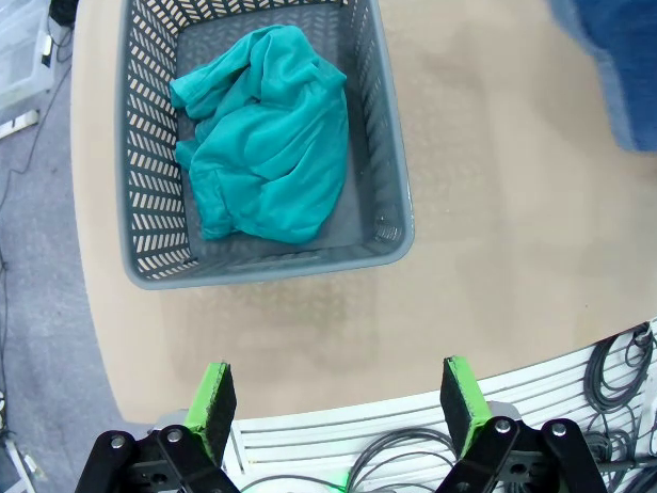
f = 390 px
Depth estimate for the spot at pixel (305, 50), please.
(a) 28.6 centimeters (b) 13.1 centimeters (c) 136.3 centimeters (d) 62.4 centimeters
a

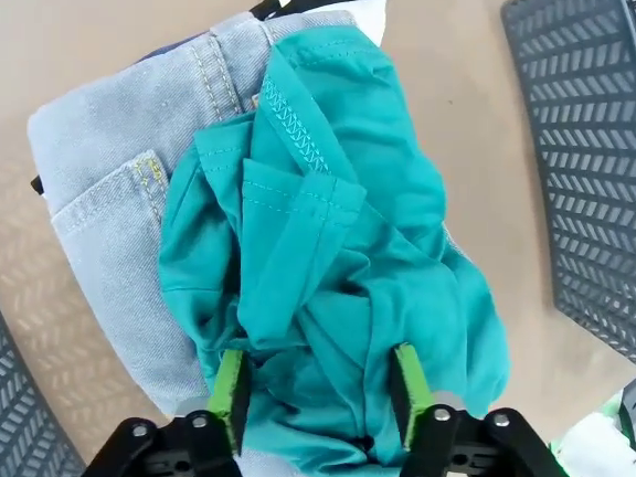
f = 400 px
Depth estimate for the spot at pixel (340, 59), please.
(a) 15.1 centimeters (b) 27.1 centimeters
a

